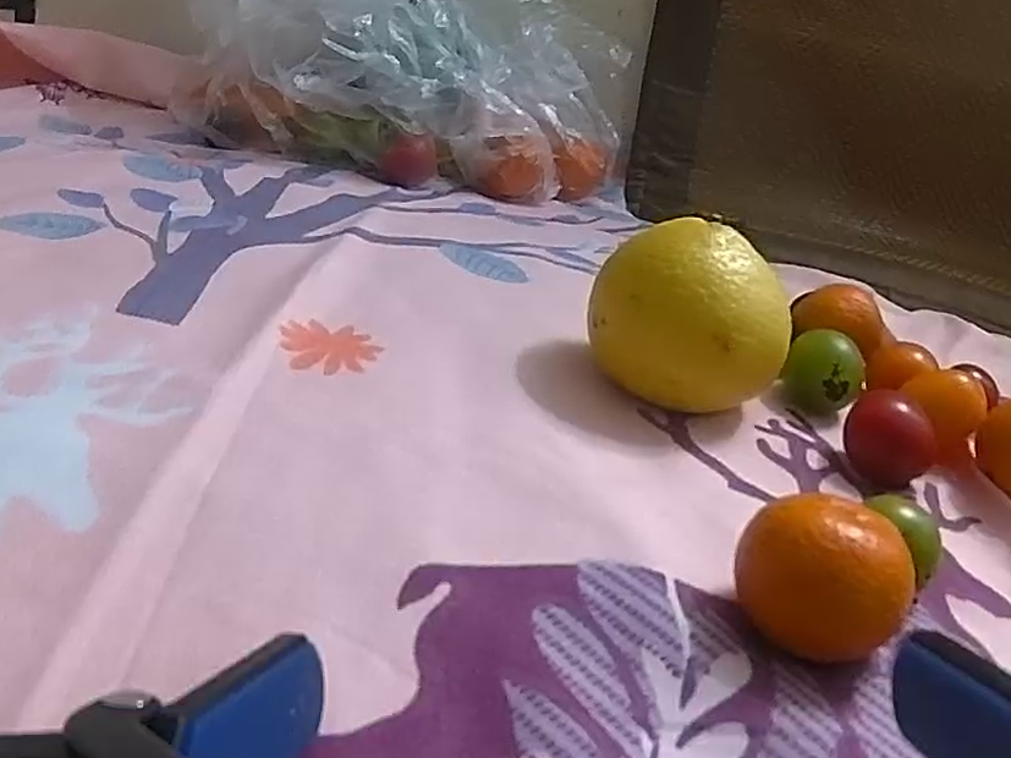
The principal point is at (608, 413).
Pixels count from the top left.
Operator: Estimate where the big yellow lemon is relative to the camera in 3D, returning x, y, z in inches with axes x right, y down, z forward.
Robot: (0.7, -1.3, 10.2)
